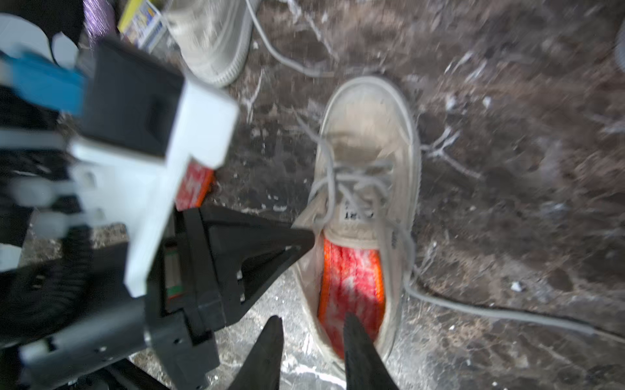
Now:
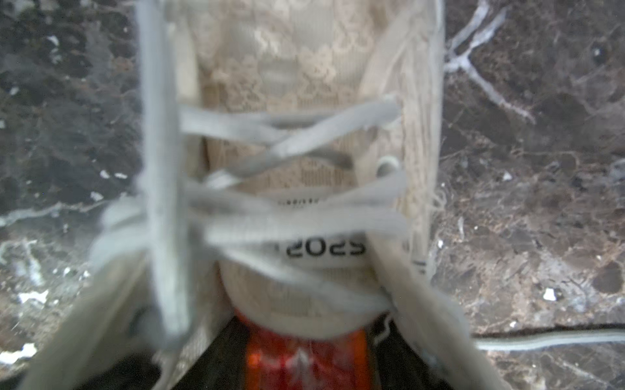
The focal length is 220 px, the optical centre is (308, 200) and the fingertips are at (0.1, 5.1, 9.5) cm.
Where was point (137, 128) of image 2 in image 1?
[286, 178]
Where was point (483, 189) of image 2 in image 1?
[458, 214]
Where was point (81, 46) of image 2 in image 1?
[273, 147]
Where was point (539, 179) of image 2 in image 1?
[493, 211]
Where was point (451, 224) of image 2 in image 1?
[440, 233]
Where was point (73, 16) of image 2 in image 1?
[272, 137]
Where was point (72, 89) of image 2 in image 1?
[265, 162]
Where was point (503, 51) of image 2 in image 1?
[460, 148]
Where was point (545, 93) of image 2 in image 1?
[488, 166]
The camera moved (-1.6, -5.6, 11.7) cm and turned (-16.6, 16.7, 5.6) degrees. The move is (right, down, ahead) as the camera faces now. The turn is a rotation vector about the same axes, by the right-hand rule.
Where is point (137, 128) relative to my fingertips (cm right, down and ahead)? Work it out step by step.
Match in image 1: (286, 178)
Lens distortion: small
Corrected for the turn = (286, 178) rotated by (16.6, -16.7, -5.6) degrees = (206, 111)
Shift in x = 206 - 137 = 69 px
Pixels from centre = 206 - 308 = -102 px
Depth = (focal length * move right - pixels from centre * move ahead) / shift = (220 * (-1.6) - (-102) * 11.7) / 69 = (-352 - (-1193.4)) / 69 = 841.4 / 69 = 12.2 cm
Right of the camera: about -9.6 cm
Down from the camera: about -3.7 cm
From the fingertips = (right, down, depth) - fingertips = (-9.6, -3.7, 12.2) - (0.1, 5.1, 9.5) = (-9.7, -8.8, 2.7) cm
Is that point where the fingertips would close? no
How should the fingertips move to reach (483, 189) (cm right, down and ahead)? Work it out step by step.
Match in image 1: (458, 214)
Lens distortion: small
Corrected for the turn = (458, 214) rotated by (16.6, -16.7, -5.6) degrees = (378, 141)
Shift in x = 378 - 483 = -105 px
Pixels from centre = 378 - 308 = 70 px
Depth = (focal length * move right - pixels from centre * move ahead) / shift = (220 * (-1.6) - 70 * 11.7) / (-105) = (-352 - 819) / (-105) = -1171 / (-105) = 11.2 cm
Right of the camera = (x - centre x) * depth / focal length = (483 - 308) * 11.2 / 220 = 8.9 cm
Down from the camera = (y - centre y) * depth / focal length = (189 - 200) * 11.2 / 220 = -0.6 cm
From the fingertips = (right, down, depth) - fingertips = (8.9, -0.6, 11.2) - (0.1, 5.1, 9.5) = (8.8, -5.7, 1.7) cm
Is that point where the fingertips would close? no
